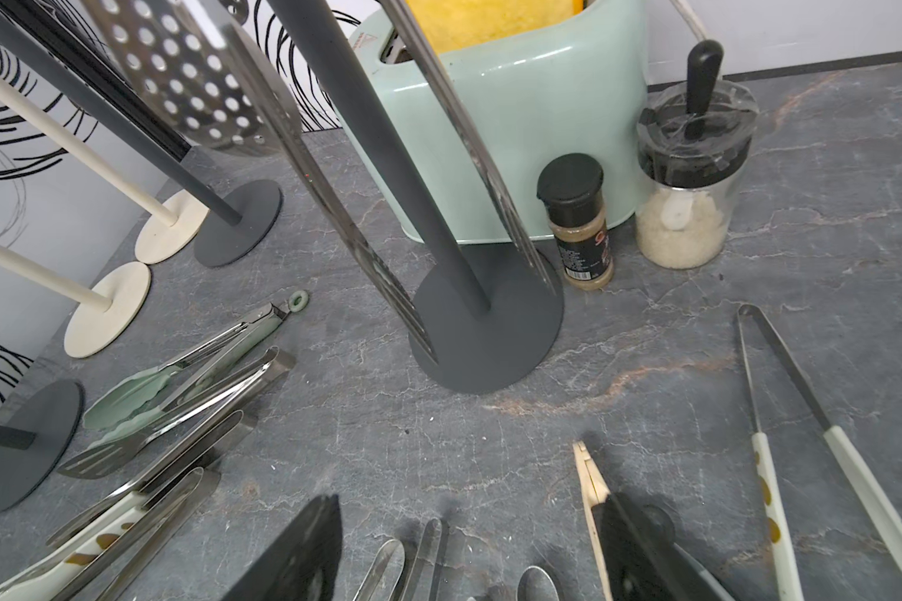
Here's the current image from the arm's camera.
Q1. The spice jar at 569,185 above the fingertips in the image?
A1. Yes.

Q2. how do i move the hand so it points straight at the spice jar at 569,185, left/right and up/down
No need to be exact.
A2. Right by 6 cm, up by 3 cm.

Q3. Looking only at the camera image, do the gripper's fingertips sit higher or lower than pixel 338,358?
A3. Lower.

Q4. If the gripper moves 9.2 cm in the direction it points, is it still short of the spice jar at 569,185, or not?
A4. Yes.

